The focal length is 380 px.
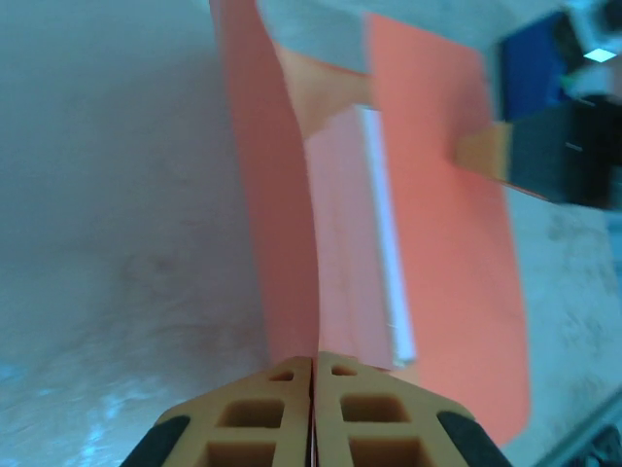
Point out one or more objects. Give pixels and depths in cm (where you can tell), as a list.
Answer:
- box [342,253]: 23.3 cm
- paper [283,234]

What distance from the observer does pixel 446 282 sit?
234 millimetres

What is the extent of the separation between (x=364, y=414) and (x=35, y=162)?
7.53 inches

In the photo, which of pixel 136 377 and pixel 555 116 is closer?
pixel 136 377

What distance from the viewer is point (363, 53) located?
1.074 feet

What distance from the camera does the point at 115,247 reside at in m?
0.20

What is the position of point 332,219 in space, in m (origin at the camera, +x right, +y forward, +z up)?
(0.016, 0.238, 0.007)

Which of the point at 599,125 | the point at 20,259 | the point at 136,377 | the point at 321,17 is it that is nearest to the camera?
the point at 20,259

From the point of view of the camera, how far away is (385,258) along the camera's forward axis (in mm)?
209

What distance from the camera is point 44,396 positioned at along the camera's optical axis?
0.562 feet

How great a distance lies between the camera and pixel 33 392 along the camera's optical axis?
169 mm

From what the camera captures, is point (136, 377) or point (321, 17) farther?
point (321, 17)

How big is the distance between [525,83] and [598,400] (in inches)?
16.96

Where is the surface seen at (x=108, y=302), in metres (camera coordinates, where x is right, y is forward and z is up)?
(-0.101, 0.191, -0.036)

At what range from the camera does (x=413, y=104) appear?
239 millimetres

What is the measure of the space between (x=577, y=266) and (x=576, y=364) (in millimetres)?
134

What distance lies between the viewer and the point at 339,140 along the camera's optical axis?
0.23m

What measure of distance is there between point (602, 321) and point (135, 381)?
636mm
